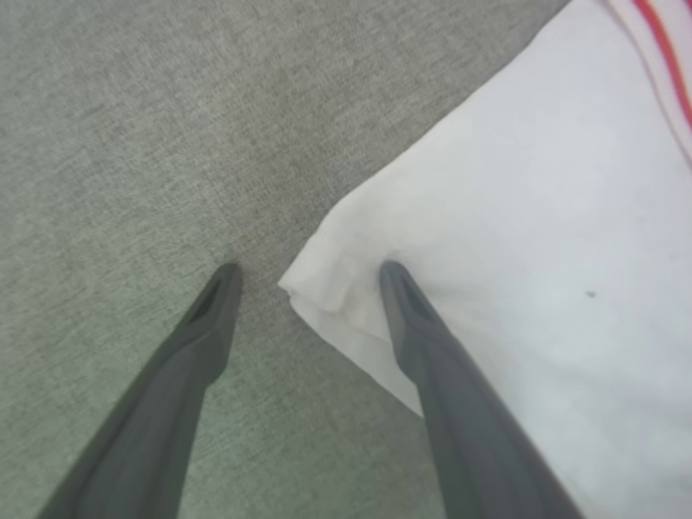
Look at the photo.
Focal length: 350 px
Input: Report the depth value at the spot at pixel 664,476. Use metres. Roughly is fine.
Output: 0.11
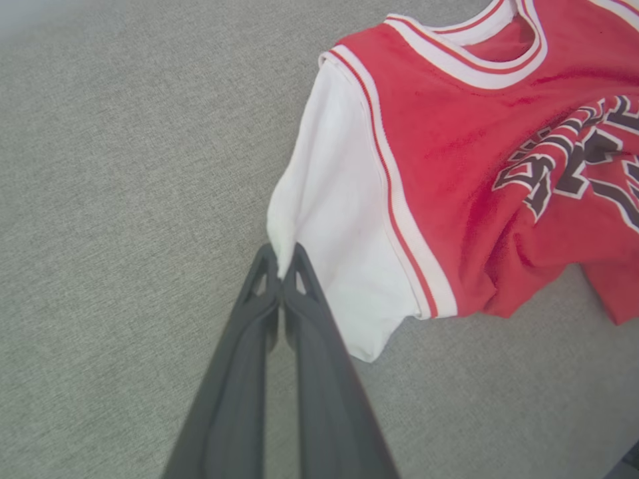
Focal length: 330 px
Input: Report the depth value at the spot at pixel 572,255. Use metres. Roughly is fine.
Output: 0.19
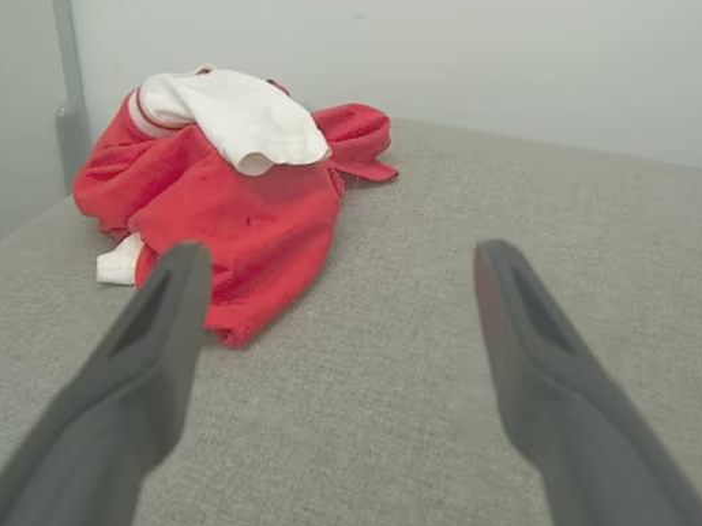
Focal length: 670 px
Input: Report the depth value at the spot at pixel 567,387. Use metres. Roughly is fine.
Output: 0.08
